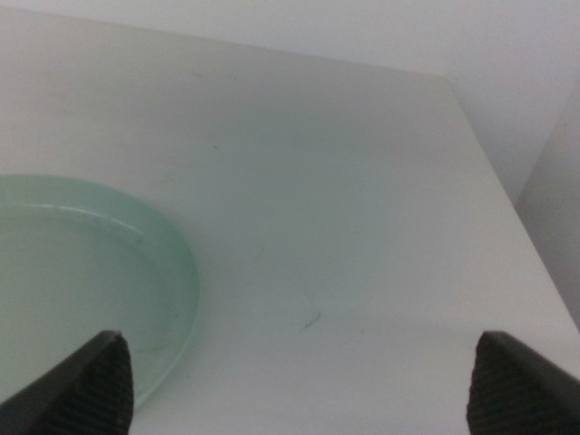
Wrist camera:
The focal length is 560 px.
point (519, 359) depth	10.2 centimetres.
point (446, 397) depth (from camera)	27.7 centimetres.
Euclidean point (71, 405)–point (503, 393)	7.6 centimetres.
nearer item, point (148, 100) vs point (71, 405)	Point (71, 405).
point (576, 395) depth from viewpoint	9.0 centimetres.
